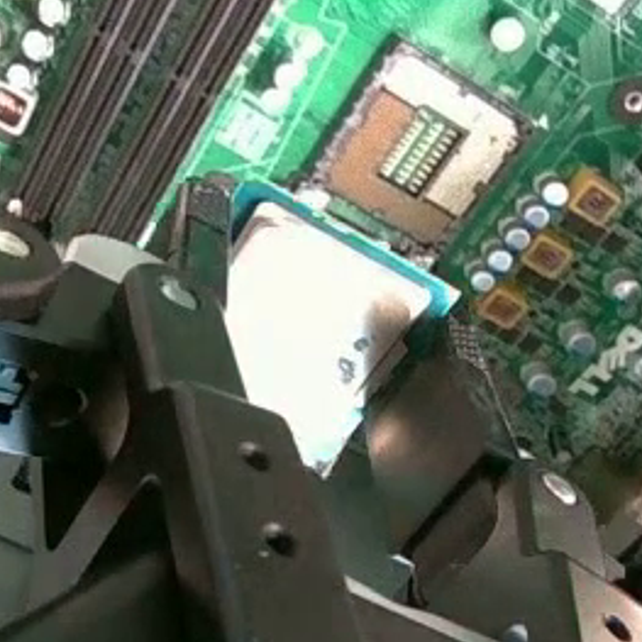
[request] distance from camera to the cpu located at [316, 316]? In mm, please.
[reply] 149
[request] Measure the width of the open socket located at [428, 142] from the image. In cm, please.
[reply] 4.0
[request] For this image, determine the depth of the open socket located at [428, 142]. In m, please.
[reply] 0.243
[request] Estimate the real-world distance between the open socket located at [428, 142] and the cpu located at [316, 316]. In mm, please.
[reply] 112
